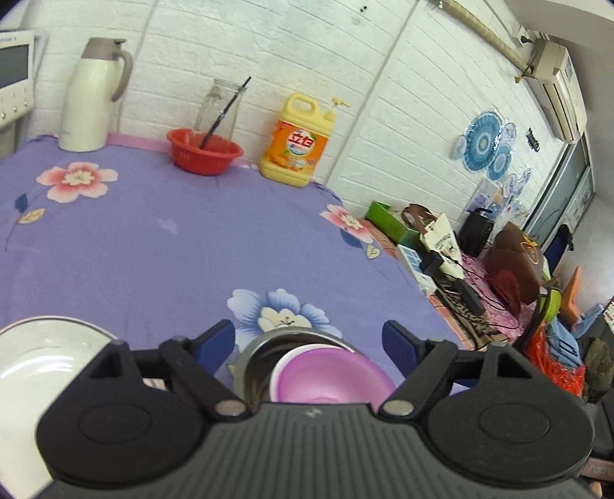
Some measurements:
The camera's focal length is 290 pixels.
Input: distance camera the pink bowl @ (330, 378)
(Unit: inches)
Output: Around 9.7in.
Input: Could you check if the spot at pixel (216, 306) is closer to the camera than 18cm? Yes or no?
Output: No.
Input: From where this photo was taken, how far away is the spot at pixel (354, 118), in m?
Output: Around 0.814m.
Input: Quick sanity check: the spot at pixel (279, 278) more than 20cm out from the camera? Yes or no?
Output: Yes.
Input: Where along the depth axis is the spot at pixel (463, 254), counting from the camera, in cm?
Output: Around 131.1cm.
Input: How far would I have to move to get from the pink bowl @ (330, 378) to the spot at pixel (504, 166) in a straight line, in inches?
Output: Around 61.8in.
